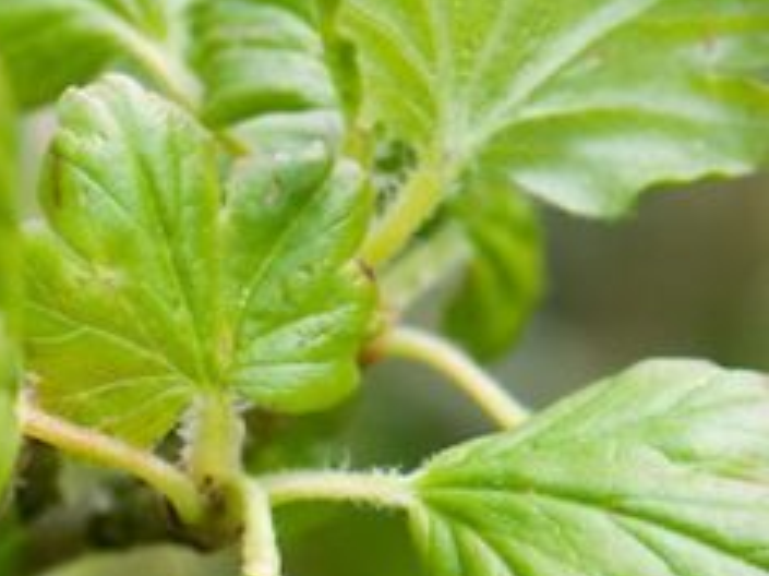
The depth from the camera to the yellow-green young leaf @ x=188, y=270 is 17 centimeters.
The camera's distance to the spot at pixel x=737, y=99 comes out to 19 centimeters.
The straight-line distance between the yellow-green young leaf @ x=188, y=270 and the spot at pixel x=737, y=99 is 3 centimeters.
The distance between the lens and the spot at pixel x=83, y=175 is 17 centimeters.
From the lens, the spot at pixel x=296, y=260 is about 18 centimeters away.
